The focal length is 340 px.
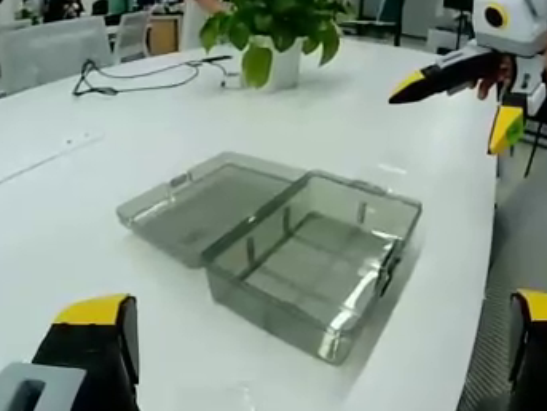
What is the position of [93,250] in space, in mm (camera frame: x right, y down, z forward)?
(-173, 49, 288)

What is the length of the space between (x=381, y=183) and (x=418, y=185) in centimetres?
4.8

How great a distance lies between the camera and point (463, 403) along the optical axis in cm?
17.6

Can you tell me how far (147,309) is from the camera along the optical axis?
0.785 ft

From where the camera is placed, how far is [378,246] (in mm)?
300

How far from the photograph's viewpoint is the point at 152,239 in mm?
264

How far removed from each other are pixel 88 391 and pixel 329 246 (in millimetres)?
261

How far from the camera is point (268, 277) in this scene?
27.2 centimetres

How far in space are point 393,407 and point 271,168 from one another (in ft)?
0.867

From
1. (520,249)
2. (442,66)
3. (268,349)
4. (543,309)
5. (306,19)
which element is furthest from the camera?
(306,19)

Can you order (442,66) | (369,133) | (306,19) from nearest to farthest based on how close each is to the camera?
(442,66)
(369,133)
(306,19)

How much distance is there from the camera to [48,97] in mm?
722

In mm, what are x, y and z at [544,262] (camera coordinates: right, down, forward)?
(227, 60, 217)

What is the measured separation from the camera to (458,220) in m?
0.331

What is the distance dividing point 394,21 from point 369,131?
1680 millimetres

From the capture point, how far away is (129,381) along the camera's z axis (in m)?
0.076

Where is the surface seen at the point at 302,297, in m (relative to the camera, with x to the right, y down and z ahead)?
(0.021, 0.072, 0.255)

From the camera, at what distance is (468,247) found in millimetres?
292

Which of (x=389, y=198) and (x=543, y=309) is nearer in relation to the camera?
(x=543, y=309)

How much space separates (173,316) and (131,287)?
1.91 inches

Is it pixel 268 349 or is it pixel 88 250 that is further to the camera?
pixel 88 250

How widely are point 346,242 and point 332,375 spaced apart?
137 mm
